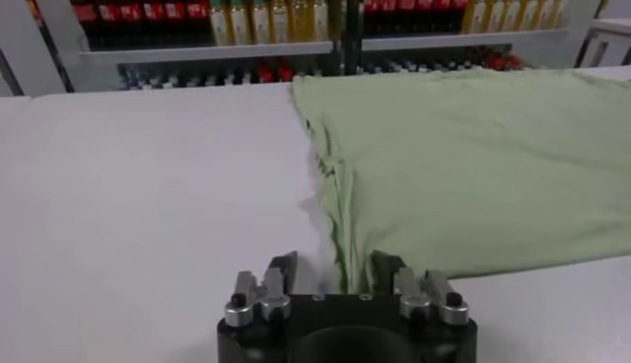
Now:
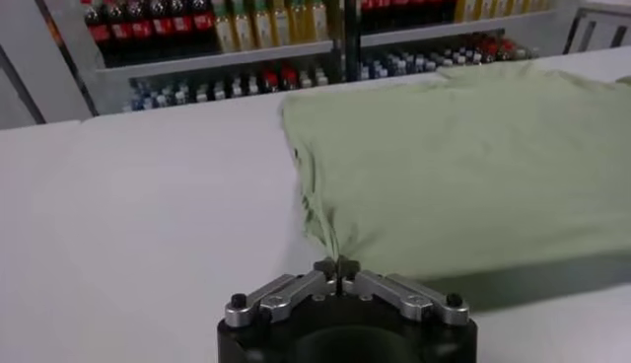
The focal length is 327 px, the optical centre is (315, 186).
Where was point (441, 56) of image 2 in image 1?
[445, 68]
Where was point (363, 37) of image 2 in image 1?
[364, 41]
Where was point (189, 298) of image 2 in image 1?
[84, 333]
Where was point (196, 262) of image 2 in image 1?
[109, 281]
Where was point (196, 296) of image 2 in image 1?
[95, 330]
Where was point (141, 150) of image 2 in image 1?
[89, 136]
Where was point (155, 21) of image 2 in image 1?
[145, 5]
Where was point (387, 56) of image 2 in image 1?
[389, 63]
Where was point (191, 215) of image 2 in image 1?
[123, 218]
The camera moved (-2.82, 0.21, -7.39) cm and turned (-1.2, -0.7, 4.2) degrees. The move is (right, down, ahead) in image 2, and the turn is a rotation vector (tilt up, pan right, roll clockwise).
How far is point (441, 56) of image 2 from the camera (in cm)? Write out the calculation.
Match in image 1: (445, 68)
Lens distortion: small
With the camera's turn undone = (445, 68) rotated by (1.2, 0.7, -4.2) degrees = (441, 50)
Disparity in y = 50 - 56 = -6 px, too small to triangulate
Estimated depth ≈ 150.7 cm
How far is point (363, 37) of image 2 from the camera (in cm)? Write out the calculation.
Match in image 1: (364, 41)
Lens distortion: small
With the camera's turn undone = (364, 41) rotated by (1.2, 0.7, -4.2) degrees = (357, 29)
Disparity in y = 29 - 37 = -8 px, too small to triangulate
Estimated depth ≈ 127.7 cm
